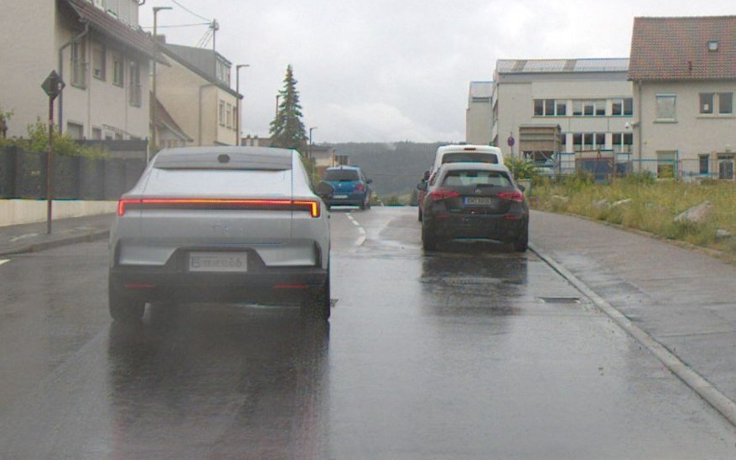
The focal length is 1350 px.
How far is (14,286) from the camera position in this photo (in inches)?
627

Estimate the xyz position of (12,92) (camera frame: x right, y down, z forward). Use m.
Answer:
(-11.94, -4.41, 46.15)

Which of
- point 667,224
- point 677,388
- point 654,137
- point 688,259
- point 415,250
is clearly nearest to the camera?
point 677,388

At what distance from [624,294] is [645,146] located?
64.6 metres

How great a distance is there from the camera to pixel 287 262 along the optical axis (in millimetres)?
11400

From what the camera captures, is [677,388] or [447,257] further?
[447,257]

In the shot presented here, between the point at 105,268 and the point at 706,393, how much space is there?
5146 mm

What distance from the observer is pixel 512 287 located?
22.4 m

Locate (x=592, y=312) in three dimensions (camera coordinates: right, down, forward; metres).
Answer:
(2.32, 0.81, 13.93)

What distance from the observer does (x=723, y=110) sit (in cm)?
7679

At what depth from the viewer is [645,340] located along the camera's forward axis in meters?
11.5

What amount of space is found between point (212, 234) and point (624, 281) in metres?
6.92

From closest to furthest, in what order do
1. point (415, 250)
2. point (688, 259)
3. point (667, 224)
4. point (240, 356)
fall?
1. point (240, 356)
2. point (688, 259)
3. point (415, 250)
4. point (667, 224)

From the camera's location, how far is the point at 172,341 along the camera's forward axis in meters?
11.5

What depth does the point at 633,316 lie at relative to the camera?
42.5 feet

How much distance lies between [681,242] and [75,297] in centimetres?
1332

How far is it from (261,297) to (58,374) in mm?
2421

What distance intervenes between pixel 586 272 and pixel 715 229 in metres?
4.71

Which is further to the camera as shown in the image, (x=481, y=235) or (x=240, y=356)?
(x=481, y=235)

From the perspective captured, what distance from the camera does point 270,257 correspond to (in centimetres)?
1136

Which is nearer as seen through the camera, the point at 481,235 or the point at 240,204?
the point at 240,204

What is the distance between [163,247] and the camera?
11.3 m

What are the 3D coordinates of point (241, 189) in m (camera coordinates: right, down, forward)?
(-1.06, -0.33, 11.45)
